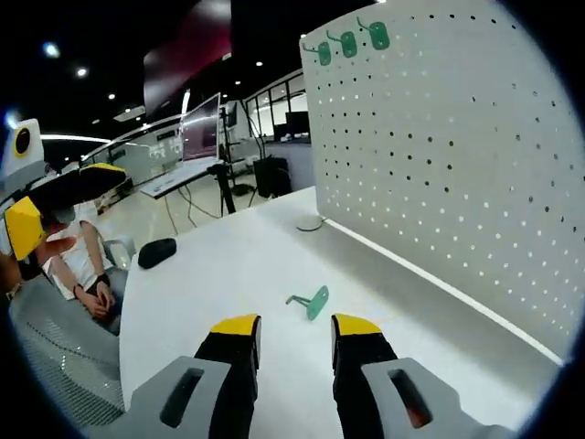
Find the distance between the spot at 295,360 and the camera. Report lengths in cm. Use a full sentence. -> The spot at 295,360 sits 15.5 cm from the camera.
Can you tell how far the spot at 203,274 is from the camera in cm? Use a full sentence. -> The distance from the camera to the spot at 203,274 is 28.0 cm.
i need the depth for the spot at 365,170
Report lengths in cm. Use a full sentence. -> The camera sees the spot at 365,170 at a depth of 25.4 cm.
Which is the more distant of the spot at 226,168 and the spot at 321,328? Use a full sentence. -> Measured from the camera, the farther of the spot at 226,168 and the spot at 321,328 is the spot at 226,168.
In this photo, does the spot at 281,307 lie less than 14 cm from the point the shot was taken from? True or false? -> False.
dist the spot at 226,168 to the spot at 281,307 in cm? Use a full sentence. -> The distance separating the spot at 226,168 and the spot at 281,307 is roughly 53.5 cm.
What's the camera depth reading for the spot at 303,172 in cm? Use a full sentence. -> The z-distance from the camera to the spot at 303,172 is 228.0 cm.
